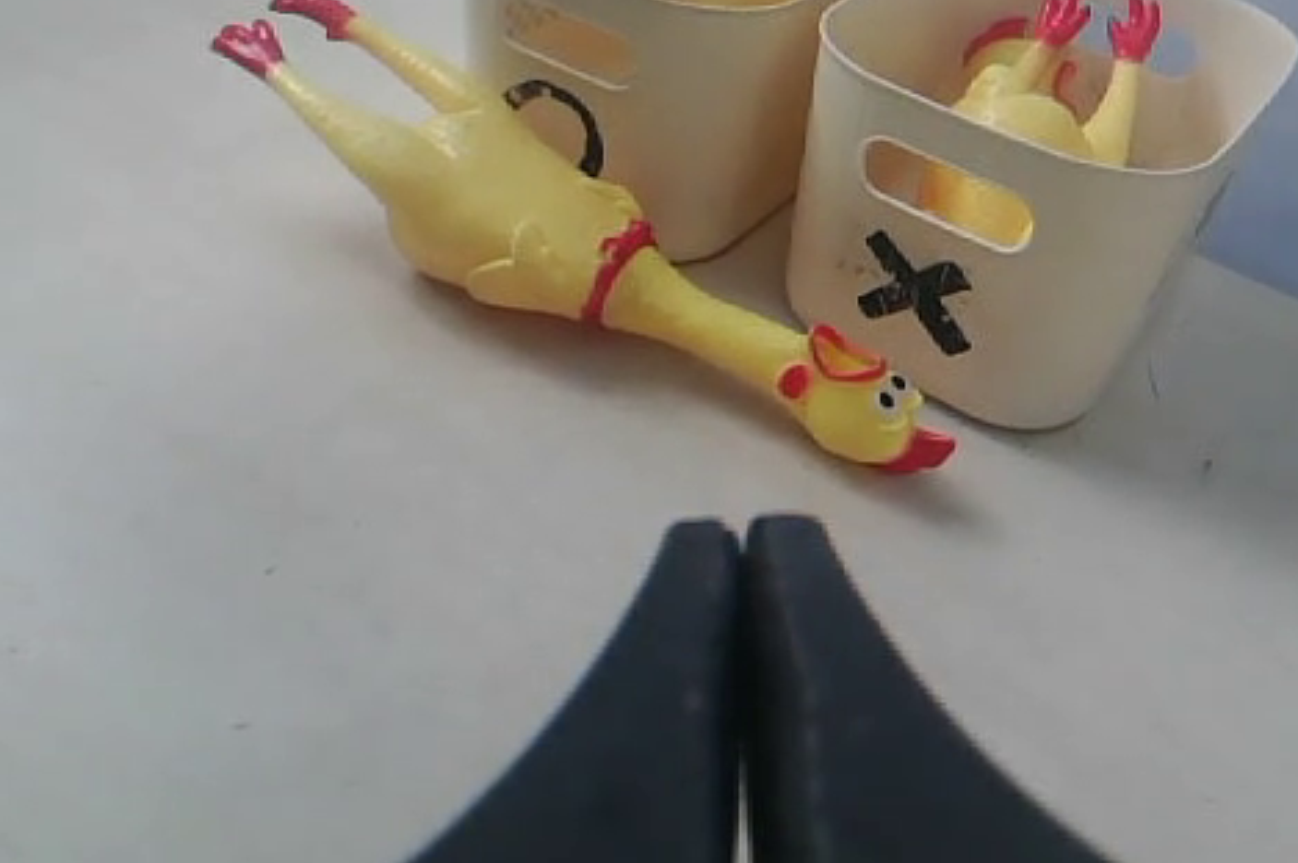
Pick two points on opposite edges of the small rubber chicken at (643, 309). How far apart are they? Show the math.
True size ≈ 34.4 cm
Endpoints: (232, 25), (869, 466)
Apparent size = √((869 − 232)² + (466 − 25)²) = 775 px
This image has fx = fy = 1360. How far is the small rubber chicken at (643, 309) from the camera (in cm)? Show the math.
Depth = focal length × true size / apparent size = 1360 × 34.4 / 775 = 60.4 cm
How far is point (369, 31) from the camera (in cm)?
64.3
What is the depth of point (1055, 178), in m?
0.518
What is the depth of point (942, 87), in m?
0.745
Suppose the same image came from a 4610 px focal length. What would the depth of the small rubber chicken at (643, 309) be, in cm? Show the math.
Depth = focal length × true size / apparent size = 4610 × 34.4 / 775 = 204.6 cm
